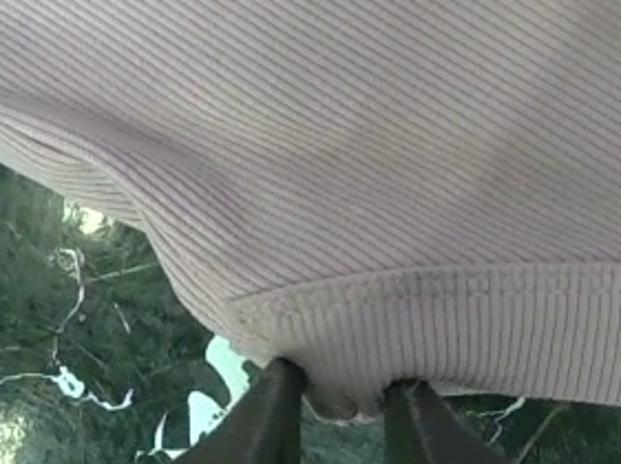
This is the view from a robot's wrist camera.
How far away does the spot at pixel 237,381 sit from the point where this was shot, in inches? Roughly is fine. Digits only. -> 6
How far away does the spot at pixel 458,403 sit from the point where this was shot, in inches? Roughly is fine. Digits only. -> 6
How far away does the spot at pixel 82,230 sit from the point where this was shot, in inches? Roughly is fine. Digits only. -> 6
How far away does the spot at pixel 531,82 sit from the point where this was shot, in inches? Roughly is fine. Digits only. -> 5
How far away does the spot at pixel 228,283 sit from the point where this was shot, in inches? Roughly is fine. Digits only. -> 6
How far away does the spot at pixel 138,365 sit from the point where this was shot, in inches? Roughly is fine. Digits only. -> 6
